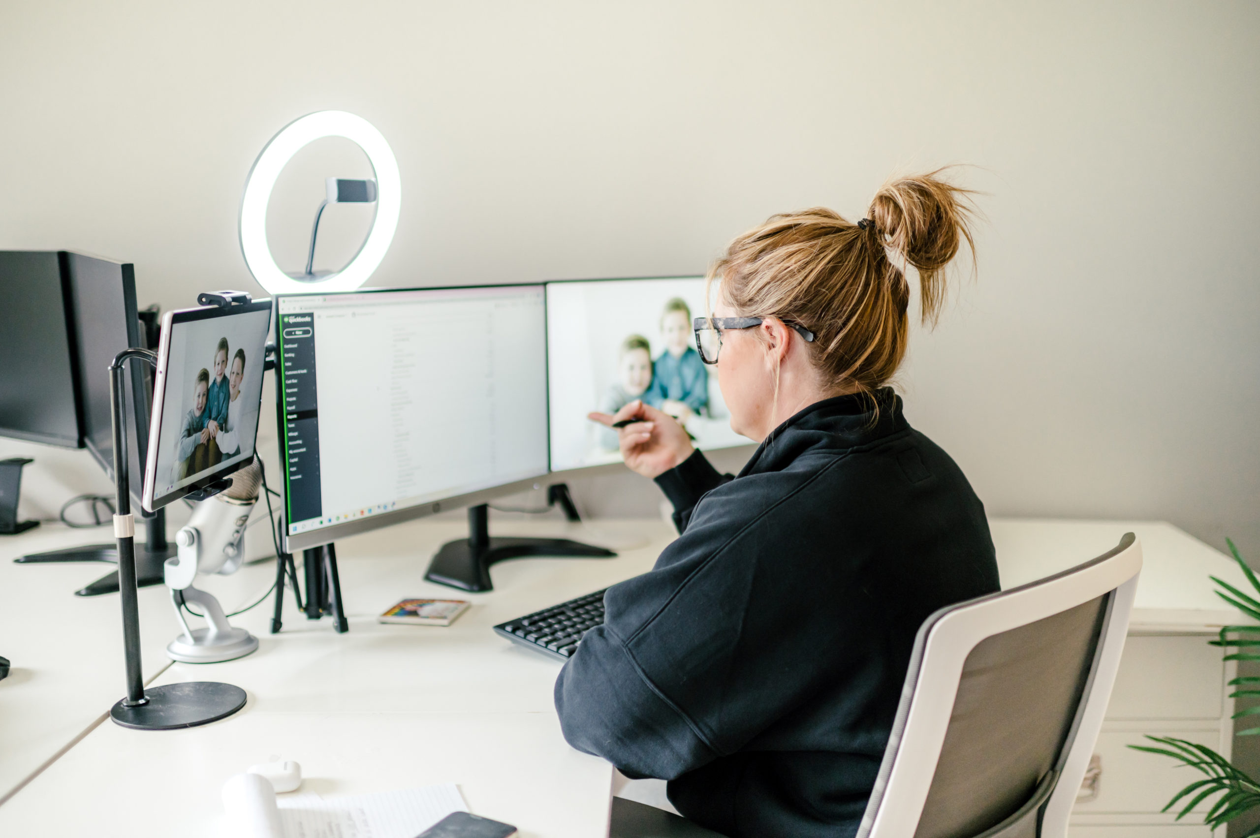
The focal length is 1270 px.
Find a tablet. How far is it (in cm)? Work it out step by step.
Location: (205, 398)
Edge pixels: (170, 502), (236, 305)
Apparent size = √((236 − 170)² + (502 − 305)²) = 208 px
Actual size ≈ 22.5 cm
Distance = focal length × actual size / apparent size = 1270 × 22.5 / 208 = 137.4 cm
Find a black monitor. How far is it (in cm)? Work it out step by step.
Location: (88, 362)
Edge pixels: (78, 254), (116, 589)
Apparent size = √((116 − 78)² + (589 − 254)²) = 337 px
Actual size ≈ 47.9 cm
Distance = focal length × actual size / apparent size = 1270 × 47.9 / 337 = 180.5 cm
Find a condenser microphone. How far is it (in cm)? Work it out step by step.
Location: (212, 556)
Edge pixels: (197, 662), (250, 463)
Apparent size = √((250 − 197)² + (662 − 463)²) = 206 px
Actual size ≈ 24.5 cm
Distance = focal length × actual size / apparent size = 1270 × 24.5 / 206 = 151.0 cm
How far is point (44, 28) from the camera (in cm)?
200.8
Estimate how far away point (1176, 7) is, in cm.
200.0
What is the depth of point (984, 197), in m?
2.06
